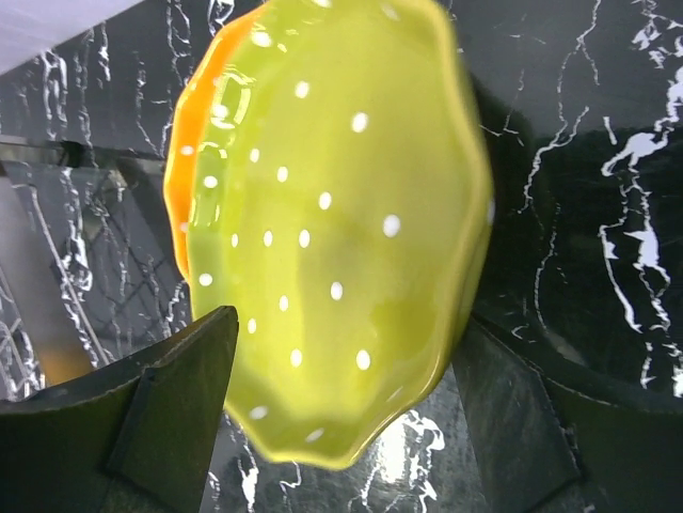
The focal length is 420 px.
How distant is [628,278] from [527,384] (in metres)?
0.113

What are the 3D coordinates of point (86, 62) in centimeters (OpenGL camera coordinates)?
(-21.3, 16.3, -33.9)

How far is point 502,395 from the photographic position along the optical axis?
0.097 metres

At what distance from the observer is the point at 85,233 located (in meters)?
0.366

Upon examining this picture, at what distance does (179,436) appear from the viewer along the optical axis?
0.098 m

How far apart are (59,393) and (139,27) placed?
12.40 inches

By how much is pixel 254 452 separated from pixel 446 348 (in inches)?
8.23

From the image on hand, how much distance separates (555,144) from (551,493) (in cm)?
14.3

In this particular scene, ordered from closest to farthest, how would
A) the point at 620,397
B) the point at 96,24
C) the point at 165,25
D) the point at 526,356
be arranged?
the point at 620,397
the point at 526,356
the point at 165,25
the point at 96,24

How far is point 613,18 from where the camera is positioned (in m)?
0.159

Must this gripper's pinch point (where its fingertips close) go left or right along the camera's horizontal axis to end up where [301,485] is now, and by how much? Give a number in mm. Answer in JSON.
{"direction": "left", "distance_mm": 26}

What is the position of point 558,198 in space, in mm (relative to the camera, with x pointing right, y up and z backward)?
(90, 26, -175)

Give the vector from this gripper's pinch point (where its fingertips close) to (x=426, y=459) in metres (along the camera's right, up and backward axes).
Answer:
(0.044, -0.085, -0.069)

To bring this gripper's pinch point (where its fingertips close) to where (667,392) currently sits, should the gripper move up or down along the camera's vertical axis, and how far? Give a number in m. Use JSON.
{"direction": "down", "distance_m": 0.032}

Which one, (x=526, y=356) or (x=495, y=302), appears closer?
(x=526, y=356)

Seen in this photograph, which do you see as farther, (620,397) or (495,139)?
(495,139)

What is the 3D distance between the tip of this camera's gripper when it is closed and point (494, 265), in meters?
0.083

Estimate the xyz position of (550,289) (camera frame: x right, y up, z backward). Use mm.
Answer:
(89, -12, -180)

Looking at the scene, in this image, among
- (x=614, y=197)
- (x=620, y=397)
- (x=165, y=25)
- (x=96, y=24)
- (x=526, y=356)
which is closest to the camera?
(x=620, y=397)

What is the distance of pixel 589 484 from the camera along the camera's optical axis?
6.6 centimetres

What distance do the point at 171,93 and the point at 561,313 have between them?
0.280 meters

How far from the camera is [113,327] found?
1.175ft

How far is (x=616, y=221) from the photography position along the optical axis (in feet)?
0.541

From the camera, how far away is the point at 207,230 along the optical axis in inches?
9.07

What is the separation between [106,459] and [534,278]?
0.170 meters

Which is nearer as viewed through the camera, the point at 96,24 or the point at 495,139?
the point at 495,139

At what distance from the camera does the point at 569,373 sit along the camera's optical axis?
0.084m
